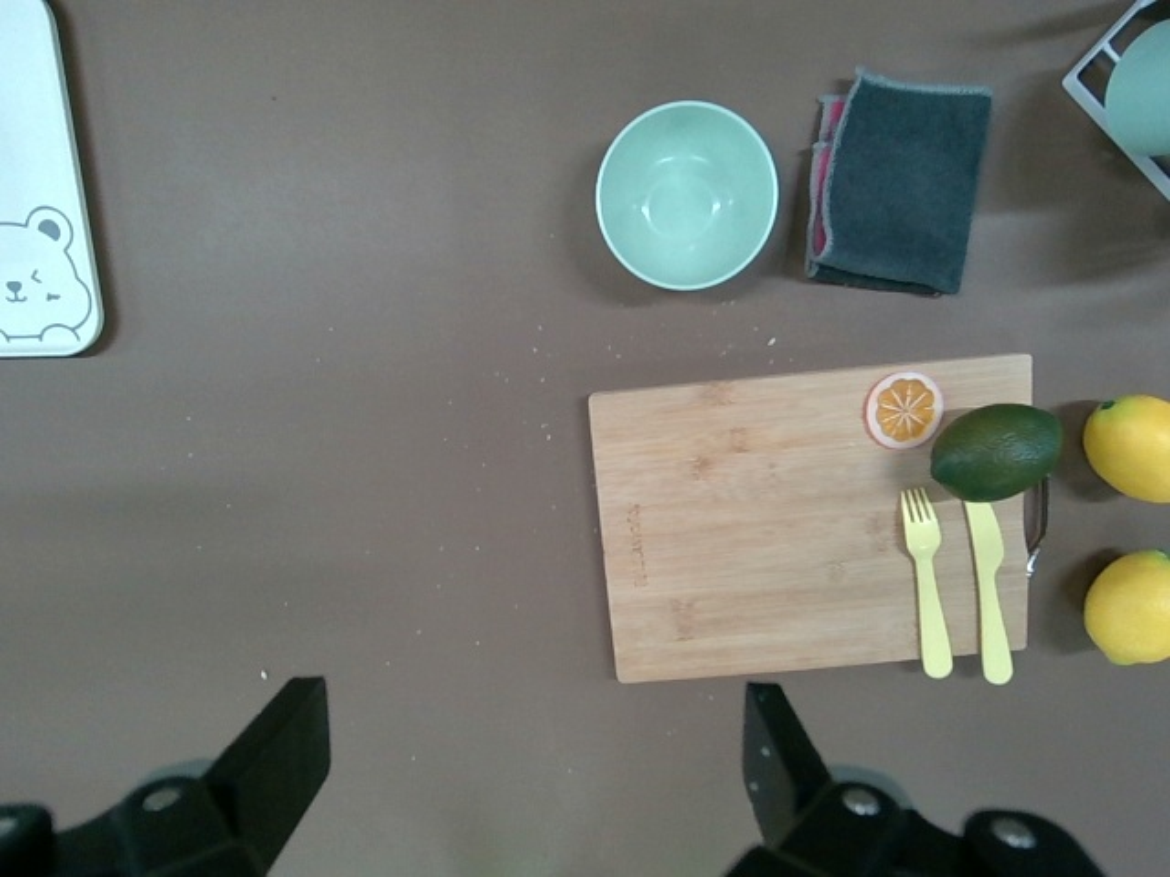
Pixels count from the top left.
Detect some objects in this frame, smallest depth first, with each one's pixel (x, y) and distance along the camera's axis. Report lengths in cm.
1. green avocado: [993, 452], 47.4 cm
2. dark teal cloth: [898, 201], 49.5 cm
3. yellow lemon: [1127, 439], 49.6 cm
4. mint green bowl: [688, 190], 50.1 cm
5. orange slice: [904, 410], 52.1 cm
6. yellow fork: [922, 527], 53.1 cm
7. white bear tray: [50, 291], 54.0 cm
8. yellow knife: [988, 550], 54.0 cm
9. wooden cutting board: [750, 527], 54.7 cm

